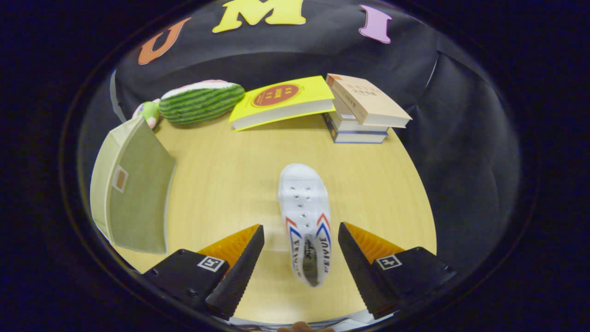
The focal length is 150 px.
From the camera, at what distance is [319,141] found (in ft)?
1.249

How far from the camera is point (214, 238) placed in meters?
0.197

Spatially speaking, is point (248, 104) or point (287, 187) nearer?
point (287, 187)

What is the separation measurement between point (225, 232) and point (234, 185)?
0.107 m

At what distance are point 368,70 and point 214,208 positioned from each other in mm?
775

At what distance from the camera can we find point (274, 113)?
326 mm

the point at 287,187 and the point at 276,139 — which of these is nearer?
the point at 287,187

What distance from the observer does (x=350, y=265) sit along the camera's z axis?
0.092 m

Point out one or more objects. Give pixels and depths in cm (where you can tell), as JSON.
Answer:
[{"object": "yellow book", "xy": [281, 102], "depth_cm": 32.4}, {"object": "wooden table", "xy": [221, 174], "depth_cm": 28.0}, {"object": "watermelon-shaped plush", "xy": [200, 102], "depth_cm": 29.1}, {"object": "olive fabric storage box", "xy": [131, 189]}, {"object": "white canvas shoe", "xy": [305, 217], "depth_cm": 20.4}]

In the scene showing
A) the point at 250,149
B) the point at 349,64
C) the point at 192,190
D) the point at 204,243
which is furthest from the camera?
the point at 349,64

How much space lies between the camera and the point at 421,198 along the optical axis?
0.309 metres

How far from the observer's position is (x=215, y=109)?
1.088 feet

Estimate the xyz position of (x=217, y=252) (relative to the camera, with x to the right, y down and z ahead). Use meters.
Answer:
(-0.063, 0.075, 0.082)

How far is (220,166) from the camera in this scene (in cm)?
29.3

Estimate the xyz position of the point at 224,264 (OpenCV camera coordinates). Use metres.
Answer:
(-0.047, 0.070, 0.063)

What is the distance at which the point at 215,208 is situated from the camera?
0.764 ft

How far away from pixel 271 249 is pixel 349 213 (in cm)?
16.3

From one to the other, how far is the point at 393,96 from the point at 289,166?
0.733m
